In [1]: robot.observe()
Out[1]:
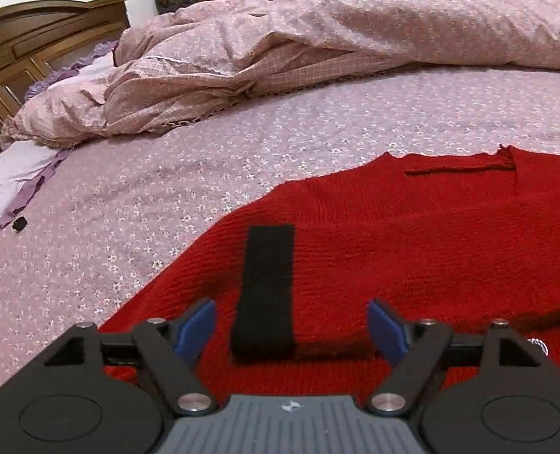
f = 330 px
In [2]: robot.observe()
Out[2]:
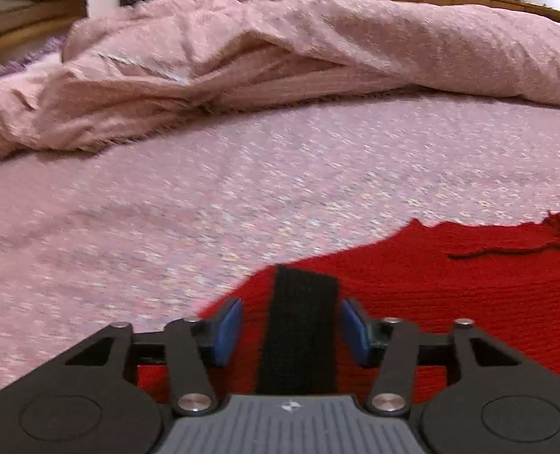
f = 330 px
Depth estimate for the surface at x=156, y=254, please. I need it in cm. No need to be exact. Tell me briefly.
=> About 24cm.
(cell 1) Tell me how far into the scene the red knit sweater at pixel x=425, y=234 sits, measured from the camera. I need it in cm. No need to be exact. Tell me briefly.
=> Around 22cm.
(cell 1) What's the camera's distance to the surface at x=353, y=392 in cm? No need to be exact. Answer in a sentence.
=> It's about 17cm away.
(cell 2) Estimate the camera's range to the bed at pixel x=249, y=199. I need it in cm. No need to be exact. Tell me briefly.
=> Approximately 30cm.
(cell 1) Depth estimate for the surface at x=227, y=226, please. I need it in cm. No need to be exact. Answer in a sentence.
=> The depth is 26cm.
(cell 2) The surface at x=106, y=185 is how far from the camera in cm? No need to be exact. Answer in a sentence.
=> The surface at x=106, y=185 sits about 35cm away.
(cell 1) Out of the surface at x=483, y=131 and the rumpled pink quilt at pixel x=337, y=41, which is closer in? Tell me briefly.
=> The surface at x=483, y=131, I think.
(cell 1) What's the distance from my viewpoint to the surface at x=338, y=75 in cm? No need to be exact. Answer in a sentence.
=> I'd estimate 56cm.
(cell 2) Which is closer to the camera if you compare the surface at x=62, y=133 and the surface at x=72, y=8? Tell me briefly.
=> Should be the surface at x=62, y=133.
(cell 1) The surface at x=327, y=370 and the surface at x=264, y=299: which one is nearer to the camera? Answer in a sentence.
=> The surface at x=327, y=370 is closest.
